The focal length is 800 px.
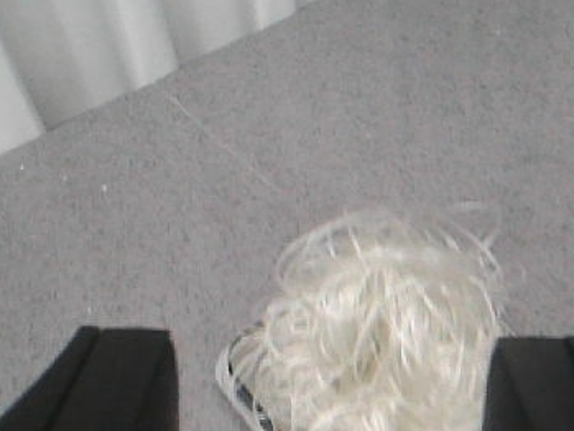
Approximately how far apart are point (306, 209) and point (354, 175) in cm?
4.8

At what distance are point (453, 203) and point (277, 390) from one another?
209mm

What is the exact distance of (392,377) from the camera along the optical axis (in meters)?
0.375

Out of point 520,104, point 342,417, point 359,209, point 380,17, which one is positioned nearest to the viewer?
point 342,417

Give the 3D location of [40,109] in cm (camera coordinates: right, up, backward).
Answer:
(-20.4, 8.8, -68.5)

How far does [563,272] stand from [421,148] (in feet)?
0.505

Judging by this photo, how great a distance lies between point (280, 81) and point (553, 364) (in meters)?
0.615

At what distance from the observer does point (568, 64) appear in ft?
2.183

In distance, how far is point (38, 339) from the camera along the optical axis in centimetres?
52.8

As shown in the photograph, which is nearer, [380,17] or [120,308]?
[120,308]

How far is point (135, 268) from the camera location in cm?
56.2

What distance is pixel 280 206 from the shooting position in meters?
0.587

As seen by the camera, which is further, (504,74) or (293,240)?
(504,74)

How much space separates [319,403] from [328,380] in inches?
0.78

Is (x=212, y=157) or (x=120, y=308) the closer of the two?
(x=120, y=308)

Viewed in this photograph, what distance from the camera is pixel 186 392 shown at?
0.484 metres

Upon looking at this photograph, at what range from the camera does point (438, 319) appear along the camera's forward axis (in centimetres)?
36.2

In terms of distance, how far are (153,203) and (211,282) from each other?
9.6cm

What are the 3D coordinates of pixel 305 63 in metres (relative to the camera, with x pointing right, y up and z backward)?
(0.016, 0.136, -0.715)

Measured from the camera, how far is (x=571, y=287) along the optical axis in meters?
0.501

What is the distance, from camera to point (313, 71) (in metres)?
0.705

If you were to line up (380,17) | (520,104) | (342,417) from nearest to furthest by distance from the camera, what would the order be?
(342,417), (520,104), (380,17)

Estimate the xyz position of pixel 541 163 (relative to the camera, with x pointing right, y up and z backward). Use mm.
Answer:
(188, 38, -584)
